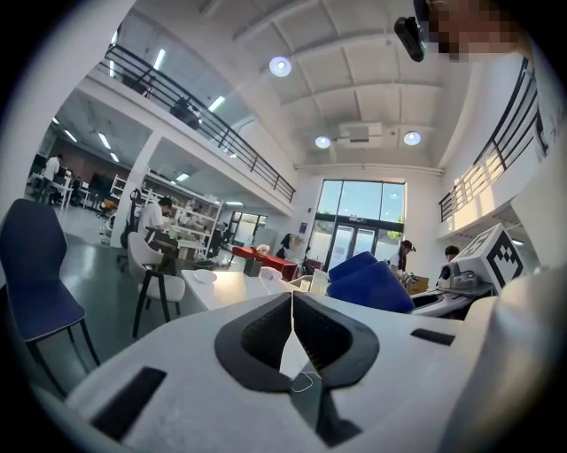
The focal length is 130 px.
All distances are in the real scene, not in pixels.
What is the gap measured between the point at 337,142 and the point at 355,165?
3.962 ft

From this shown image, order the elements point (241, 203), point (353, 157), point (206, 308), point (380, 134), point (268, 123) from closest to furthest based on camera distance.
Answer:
point (206, 308) → point (380, 134) → point (268, 123) → point (353, 157) → point (241, 203)

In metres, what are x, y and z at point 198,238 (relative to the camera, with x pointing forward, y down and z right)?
(3.840, 0.398, -2.911)

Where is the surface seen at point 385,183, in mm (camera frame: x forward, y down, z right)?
(4591, -1711, 3886)

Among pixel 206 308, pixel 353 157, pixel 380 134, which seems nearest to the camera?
pixel 206 308

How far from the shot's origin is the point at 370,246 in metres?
4.401

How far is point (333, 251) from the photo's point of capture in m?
5.017

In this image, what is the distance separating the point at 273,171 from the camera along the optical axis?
4.962m

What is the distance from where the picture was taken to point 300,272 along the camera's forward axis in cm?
418.0

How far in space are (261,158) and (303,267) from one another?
157.12 inches

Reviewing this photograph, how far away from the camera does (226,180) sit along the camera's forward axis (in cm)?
373.9

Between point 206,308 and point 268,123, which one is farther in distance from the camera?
point 268,123

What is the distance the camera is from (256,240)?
624.1cm

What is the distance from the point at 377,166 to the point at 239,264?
6.259 m

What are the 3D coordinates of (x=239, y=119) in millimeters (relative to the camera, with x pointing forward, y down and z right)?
(4704, -4624, -2112)

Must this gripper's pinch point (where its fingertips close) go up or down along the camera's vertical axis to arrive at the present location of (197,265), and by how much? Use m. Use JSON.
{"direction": "down", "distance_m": 0.798}

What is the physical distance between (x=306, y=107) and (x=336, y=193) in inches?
144.52

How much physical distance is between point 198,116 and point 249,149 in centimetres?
182.4

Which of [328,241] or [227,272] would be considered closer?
[227,272]

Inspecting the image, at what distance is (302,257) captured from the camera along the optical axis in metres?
5.158

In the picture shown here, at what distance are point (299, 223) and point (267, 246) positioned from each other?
3.439 metres

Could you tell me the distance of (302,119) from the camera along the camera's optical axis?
4.562 m

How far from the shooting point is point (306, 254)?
204.97 inches

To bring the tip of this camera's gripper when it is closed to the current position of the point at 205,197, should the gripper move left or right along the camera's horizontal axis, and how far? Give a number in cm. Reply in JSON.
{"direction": "left", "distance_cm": 204.7}

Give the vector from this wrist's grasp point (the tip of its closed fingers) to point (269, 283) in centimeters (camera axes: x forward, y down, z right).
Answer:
(77.4, 34.5, -13.9)

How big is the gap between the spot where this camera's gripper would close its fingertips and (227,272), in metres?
0.861

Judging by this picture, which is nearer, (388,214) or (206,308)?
(206,308)
